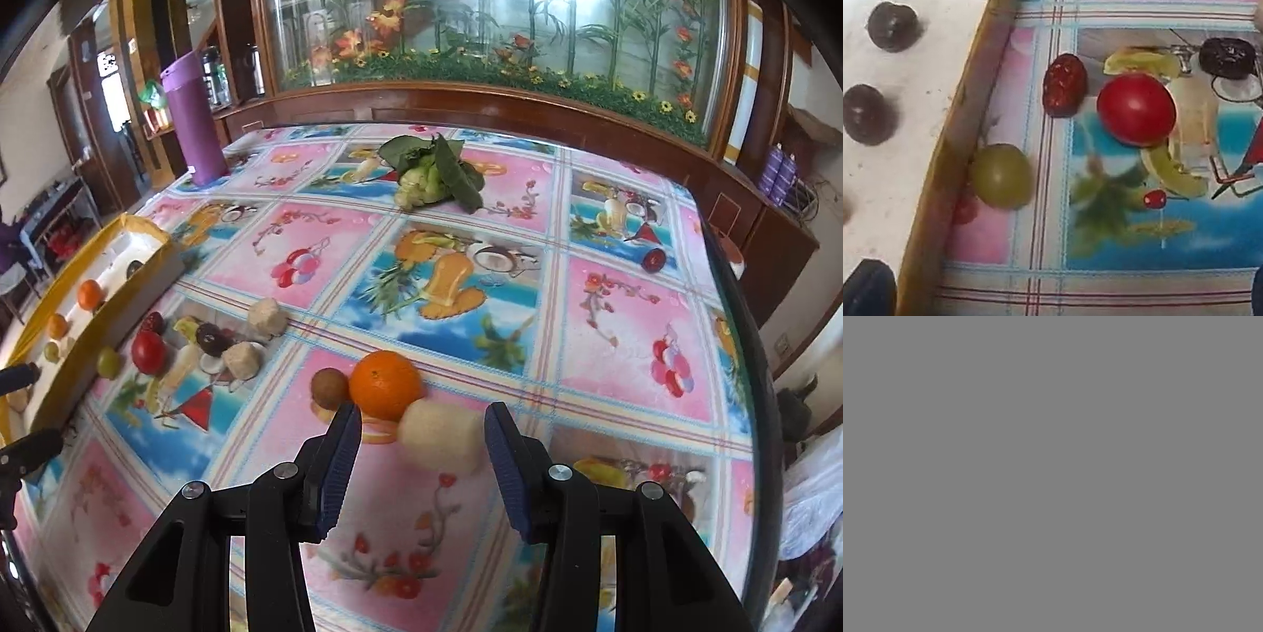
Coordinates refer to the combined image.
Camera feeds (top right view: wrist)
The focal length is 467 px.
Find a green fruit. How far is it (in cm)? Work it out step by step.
Position in the image: (1002, 176)
Edge pixels: (1002, 143), (1002, 210)
Size in pixels = 210 − 143 = 67 px
True size ≈ 2.6 cm
Depth = focal length × true size / size in pixels = 467 × 2.6 / 67 = 18.1 cm
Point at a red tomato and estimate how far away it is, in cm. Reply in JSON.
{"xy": [1135, 108], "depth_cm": 18.2}
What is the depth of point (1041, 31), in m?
0.24
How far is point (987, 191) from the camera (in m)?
0.17
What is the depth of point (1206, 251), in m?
0.17
